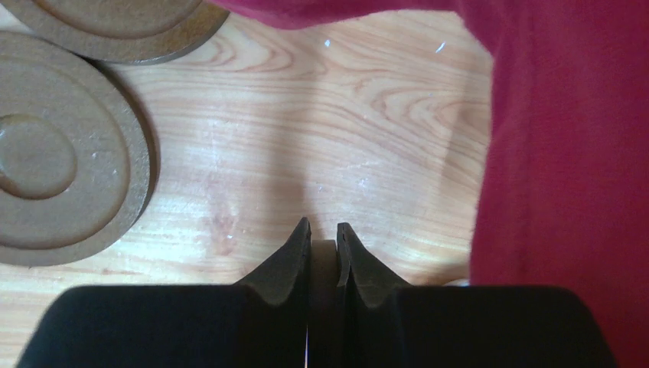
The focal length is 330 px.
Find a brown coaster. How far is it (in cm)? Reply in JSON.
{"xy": [75, 164], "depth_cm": 15.9}
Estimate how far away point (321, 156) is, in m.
0.188
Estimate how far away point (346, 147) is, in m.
0.189
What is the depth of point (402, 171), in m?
0.199
